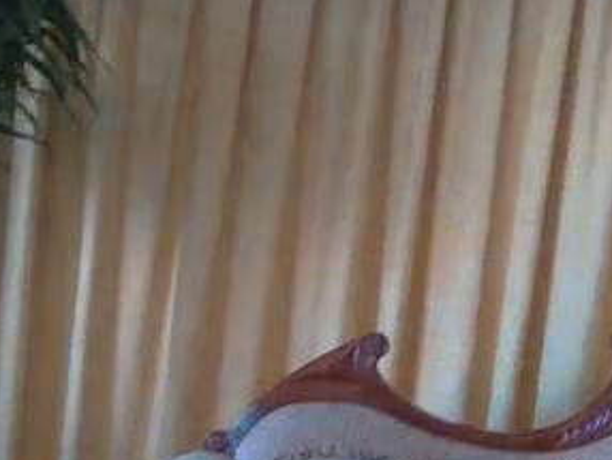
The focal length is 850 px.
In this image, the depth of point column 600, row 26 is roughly 234 cm.
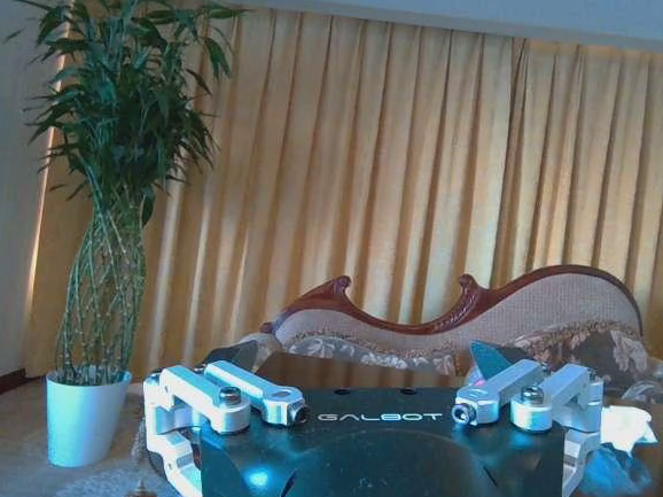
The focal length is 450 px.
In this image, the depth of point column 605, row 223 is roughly 256 cm.
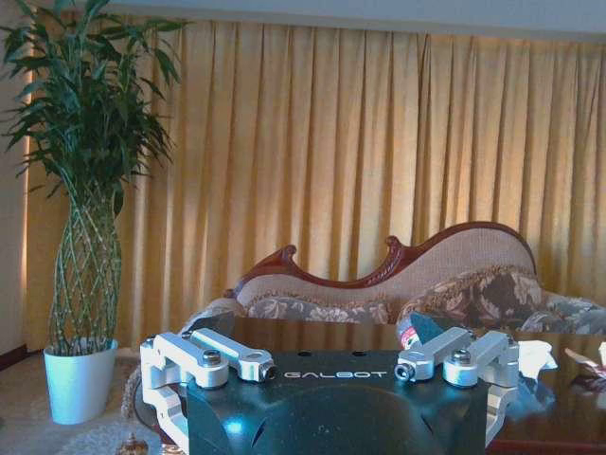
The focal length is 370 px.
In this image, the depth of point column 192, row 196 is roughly 255 cm.
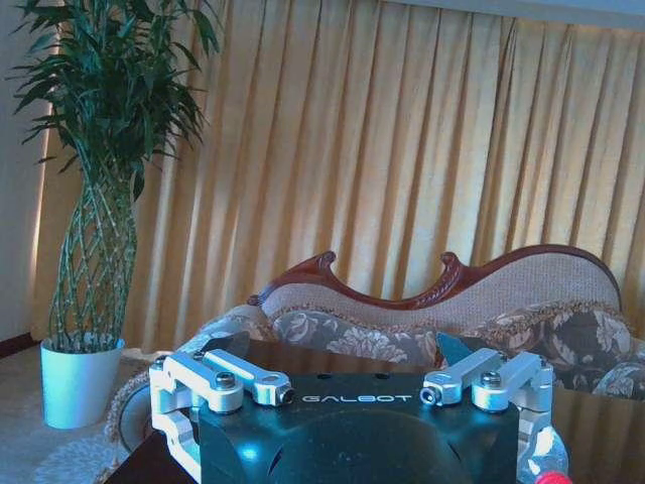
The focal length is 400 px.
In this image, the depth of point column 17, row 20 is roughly 210 cm.
